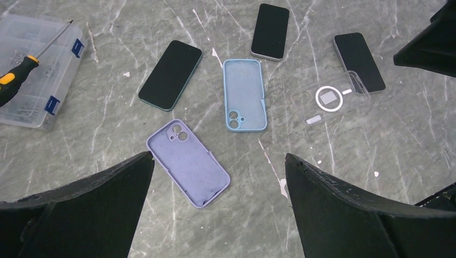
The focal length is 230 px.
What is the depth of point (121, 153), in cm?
40.0
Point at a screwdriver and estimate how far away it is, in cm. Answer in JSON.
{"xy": [13, 79], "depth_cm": 36.1}
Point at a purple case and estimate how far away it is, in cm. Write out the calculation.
Location: (200, 177)
Opposite edges: (161, 128), (216, 196)
Span in pixels = √((216 − 161)² + (196 − 128)²) = 87 px
True span ≈ 15.4 cm
Distance from the camera = focal length × true span ÷ span in pixels = 230 × 15.4 ÷ 87 = 40.7 cm
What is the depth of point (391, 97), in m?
0.475
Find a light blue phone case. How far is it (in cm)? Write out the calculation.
Location: (246, 119)
Opposite edges: (224, 96), (264, 94)
Span in pixels = √((264 − 224)² + (96 − 94)²) = 40 px
True span ≈ 7.7 cm
Distance from the camera = focal length × true span ÷ span in pixels = 230 × 7.7 ÷ 40 = 44.3 cm
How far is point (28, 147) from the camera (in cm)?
39.2
